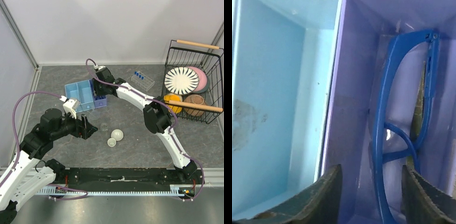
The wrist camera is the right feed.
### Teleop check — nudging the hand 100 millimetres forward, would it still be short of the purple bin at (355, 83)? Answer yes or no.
No

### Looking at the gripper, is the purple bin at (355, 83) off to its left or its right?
Left

